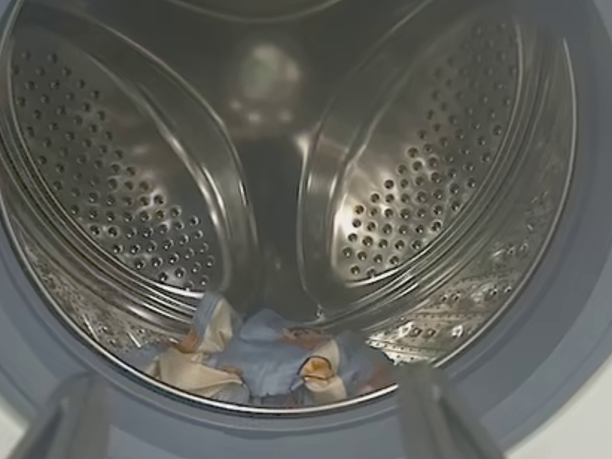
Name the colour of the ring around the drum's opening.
The ring around the opening is a greyish blue.
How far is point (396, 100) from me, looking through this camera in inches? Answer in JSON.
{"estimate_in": 26.2}
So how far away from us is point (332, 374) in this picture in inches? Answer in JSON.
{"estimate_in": 19.7}
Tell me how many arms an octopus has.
An octopus has eight arms.
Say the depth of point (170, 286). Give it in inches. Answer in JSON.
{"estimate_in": 28.0}
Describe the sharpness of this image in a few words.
Somewhat soft and slightly blurry.
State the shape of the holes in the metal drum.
The holes in the drum are round.
